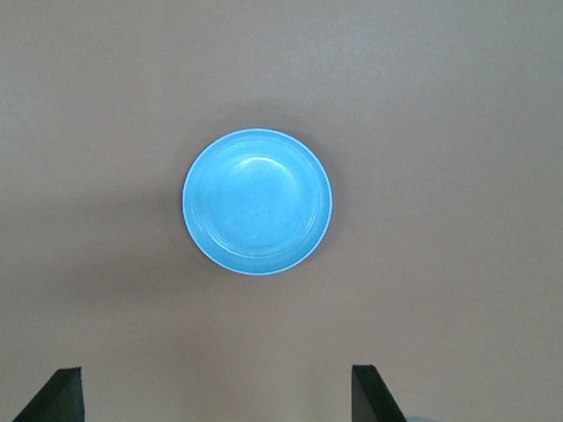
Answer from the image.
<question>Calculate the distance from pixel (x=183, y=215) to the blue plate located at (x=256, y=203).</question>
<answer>approximately 0.104 m</answer>
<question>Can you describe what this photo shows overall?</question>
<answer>A round blue dish, like a plate or shallow bowl, sits on a plain greyish-beige surface, with soft shadows around it. Two dark gripper fingers poke in from the bottom edge, and a sliver of something pale shows beside the right one.</answer>
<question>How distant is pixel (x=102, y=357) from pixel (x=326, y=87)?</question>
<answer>approximately 0.510 m</answer>
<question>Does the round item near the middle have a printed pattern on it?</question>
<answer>No, it looks like one solid colour with no printed pattern.</answer>
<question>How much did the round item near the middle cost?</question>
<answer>The photo doesn't show a price, so I can't tell what it cost.</answer>
